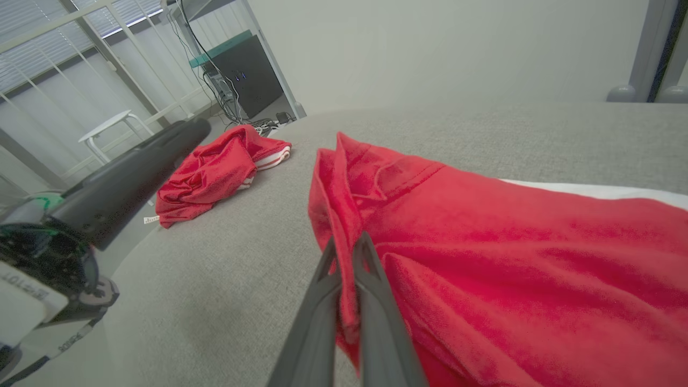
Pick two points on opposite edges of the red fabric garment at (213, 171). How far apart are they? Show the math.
Actual size: about 18.6 cm
Endpoints: (155, 206), (271, 138)
Size in pixels = sqrt((271 - 155)^2 + (206 - 138)^2) = 134 px
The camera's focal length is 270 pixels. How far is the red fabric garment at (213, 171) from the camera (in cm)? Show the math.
Depth = focal length * actual size / size in pixels = 270 * 18.6 / 134 = 37.5 cm
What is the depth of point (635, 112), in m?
0.217
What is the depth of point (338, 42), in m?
0.750
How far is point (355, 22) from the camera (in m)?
0.680
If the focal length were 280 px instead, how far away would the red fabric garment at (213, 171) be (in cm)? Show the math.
Depth = focal length * actual size / size in pixels = 280 * 18.6 / 134 = 38.9 cm
